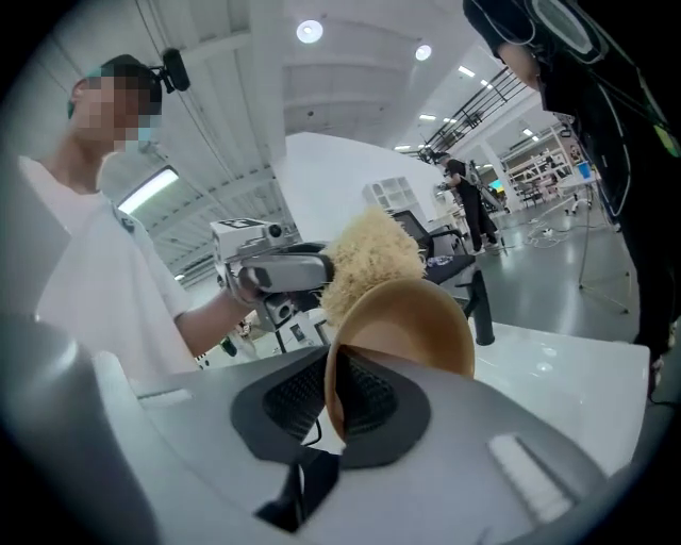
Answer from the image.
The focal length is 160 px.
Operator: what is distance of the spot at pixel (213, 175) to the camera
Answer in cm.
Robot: ~178.5 cm.
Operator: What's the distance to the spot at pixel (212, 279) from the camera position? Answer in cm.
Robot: ~412.4 cm.
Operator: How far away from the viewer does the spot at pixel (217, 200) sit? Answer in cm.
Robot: ~209.3 cm.
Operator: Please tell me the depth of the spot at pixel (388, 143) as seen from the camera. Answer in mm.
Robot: ~6360 mm.
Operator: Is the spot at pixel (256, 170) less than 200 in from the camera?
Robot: Yep.
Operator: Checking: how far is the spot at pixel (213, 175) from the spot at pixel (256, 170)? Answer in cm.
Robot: ~68.0 cm.
